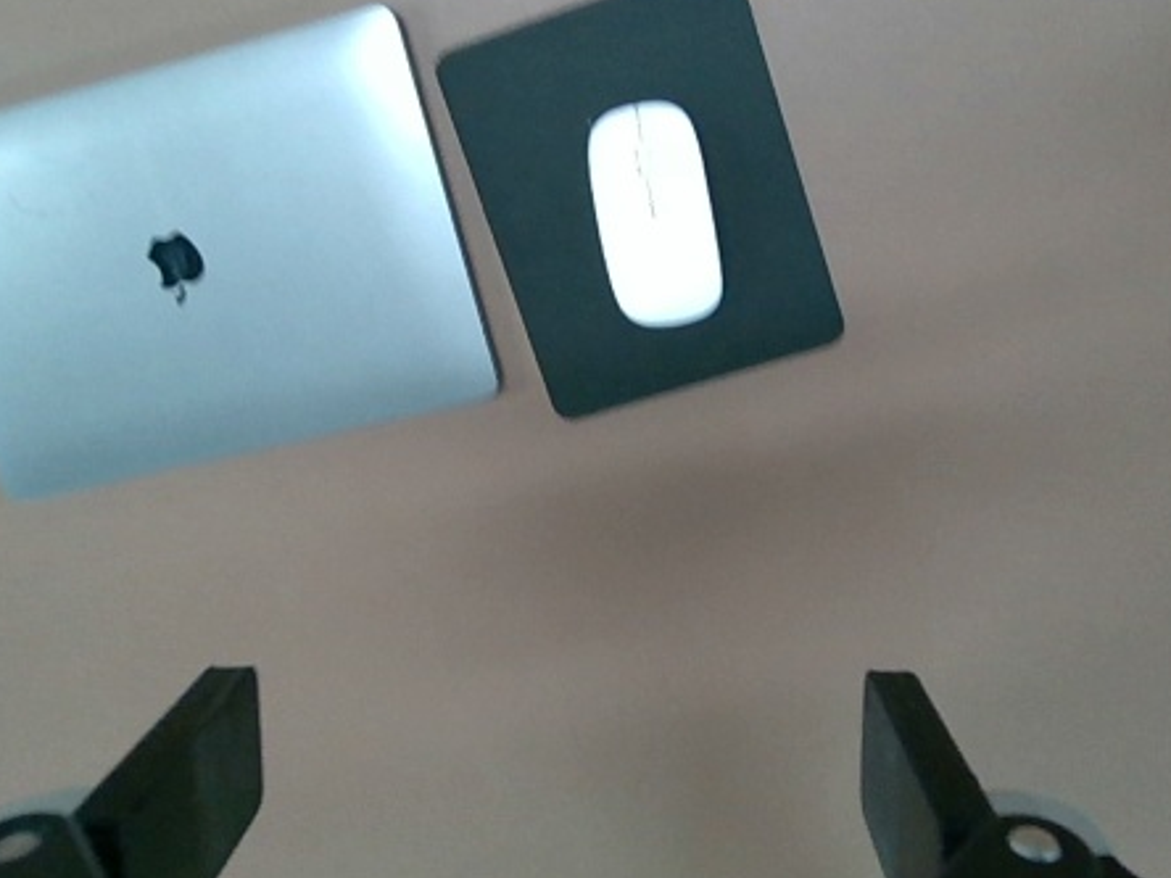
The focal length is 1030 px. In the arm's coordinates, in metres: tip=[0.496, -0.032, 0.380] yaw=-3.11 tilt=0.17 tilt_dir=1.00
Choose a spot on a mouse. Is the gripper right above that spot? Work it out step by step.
Mouse: at (660, 214)
Where the gripper would land: (676, 267)
Offset right in the picture ≈ -0.007 m
Offset up in the picture ≈ 0.027 m
Picture right, in the arm's axes = (cos(yaw), sin(yaw)) = (cos(-3.11), sin(-3.11)) = (-1.000, -0.032)
Picture up, in the arm's axes = (-sin(yaw), cos(yaw)) = (0.032, -1.000)
Move = offset right × picture right + offset up × picture up = -0.007 × (-1.000, -0.032) + 0.027 × (0.032, -1.000) = (0.008, -0.027) m
Goal = tip + move = (0.496, -0.032) + (0.008, -0.027) = (0.504, -0.059) m
Distance to move = √(0.008² + (-0.027)²) = 0.028 m
Lined up (within 0.02 m)? 0.028 ≥ 0.02, so no
